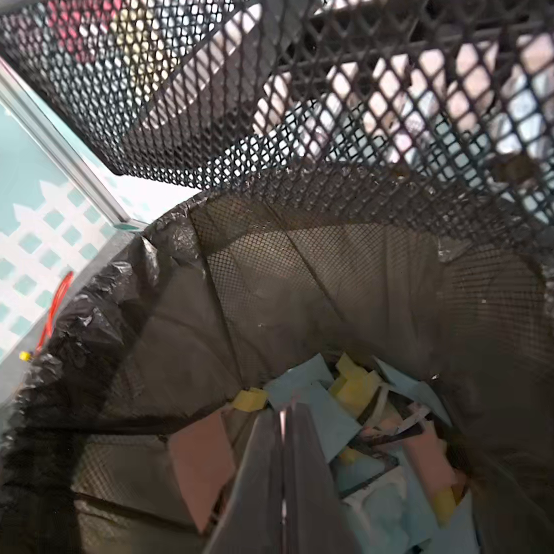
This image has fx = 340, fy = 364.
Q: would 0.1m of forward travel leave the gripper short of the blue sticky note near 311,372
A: Yes
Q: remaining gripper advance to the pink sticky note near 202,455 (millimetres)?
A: ~116mm
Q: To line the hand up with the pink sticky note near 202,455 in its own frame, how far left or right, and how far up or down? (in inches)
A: 2.7in to the left; 7.3in down
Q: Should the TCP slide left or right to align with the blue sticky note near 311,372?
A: Right
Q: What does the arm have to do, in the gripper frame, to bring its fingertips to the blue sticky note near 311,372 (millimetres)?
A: 31mm to the right; 205mm down; 222mm forward
